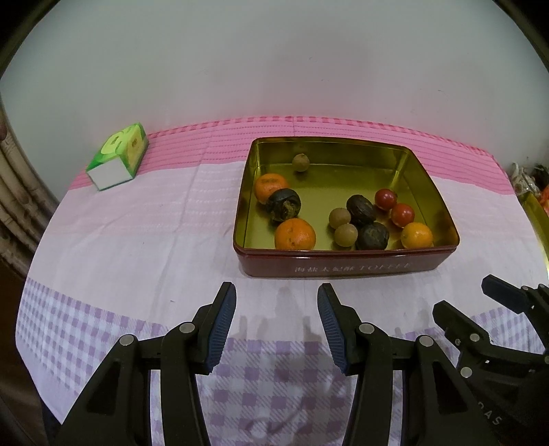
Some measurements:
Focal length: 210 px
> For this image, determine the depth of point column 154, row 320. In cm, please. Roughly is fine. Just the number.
18
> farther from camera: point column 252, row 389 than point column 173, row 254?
Nope.
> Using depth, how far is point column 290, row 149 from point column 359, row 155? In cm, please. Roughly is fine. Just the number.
10
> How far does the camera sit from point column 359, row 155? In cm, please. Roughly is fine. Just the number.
28
